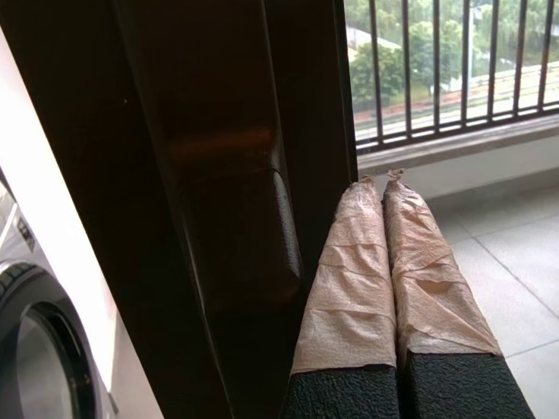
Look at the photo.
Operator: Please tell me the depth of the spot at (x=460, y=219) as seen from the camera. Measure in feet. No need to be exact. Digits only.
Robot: 7
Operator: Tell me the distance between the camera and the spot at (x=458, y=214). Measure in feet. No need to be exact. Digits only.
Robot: 7
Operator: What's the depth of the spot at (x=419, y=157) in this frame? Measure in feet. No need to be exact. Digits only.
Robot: 7
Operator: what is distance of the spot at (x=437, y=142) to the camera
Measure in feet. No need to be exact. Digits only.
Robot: 7
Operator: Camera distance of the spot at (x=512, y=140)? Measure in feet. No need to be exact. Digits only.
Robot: 7
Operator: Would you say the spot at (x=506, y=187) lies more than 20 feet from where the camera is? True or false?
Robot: False
